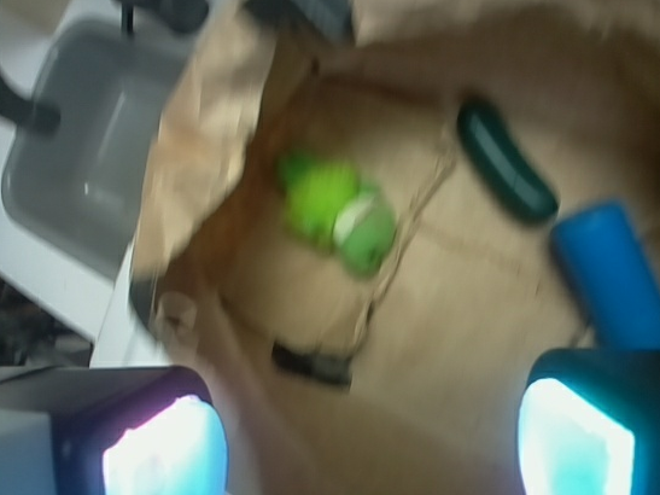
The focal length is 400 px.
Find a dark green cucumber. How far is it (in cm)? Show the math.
Pixel: (488, 143)
Opposite edges: (462, 105), (542, 220)
Size in pixels = √((542 - 462)² + (220 - 105)²) = 140 px
Physical size ≈ 7.3 cm
Depth = focal length · physical size / size in pixels = 400 · 7.3 / 140 = 20.9 cm
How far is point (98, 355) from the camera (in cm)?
27.4
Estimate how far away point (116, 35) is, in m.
0.32
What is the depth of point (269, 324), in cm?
23.8
